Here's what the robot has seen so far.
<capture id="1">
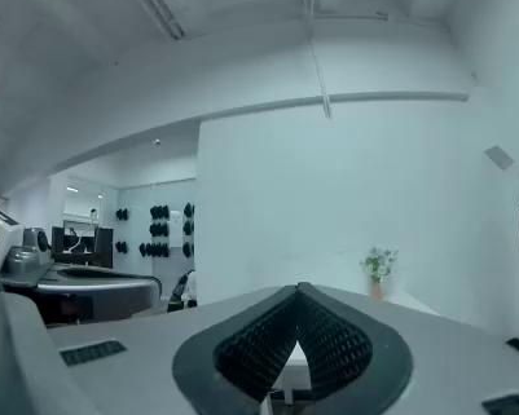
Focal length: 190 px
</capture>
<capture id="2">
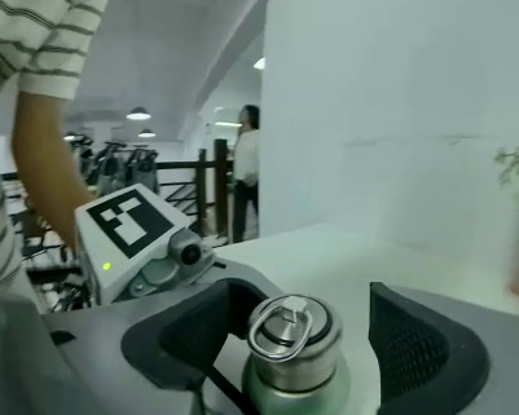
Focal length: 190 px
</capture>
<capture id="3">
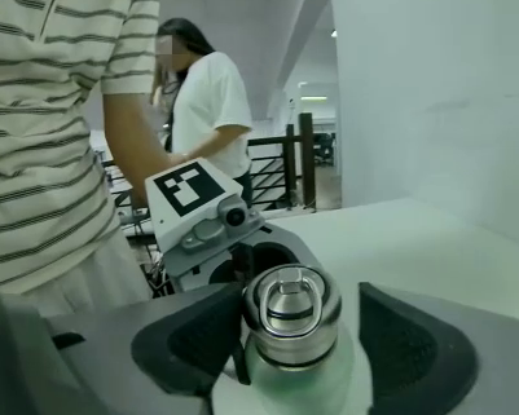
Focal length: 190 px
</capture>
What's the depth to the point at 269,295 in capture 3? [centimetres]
9.0 centimetres

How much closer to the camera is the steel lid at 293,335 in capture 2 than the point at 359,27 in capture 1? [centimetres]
111.2 centimetres

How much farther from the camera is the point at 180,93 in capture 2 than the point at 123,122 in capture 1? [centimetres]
183.7 centimetres

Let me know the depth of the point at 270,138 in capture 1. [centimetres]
133.4 centimetres

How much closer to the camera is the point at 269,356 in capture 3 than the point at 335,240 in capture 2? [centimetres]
43.7 centimetres

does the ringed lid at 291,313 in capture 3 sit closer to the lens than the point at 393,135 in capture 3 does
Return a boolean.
true

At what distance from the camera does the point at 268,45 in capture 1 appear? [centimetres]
142.2 centimetres

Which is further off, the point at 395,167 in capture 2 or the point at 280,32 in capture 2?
the point at 280,32 in capture 2

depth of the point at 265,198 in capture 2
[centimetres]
112.3 centimetres

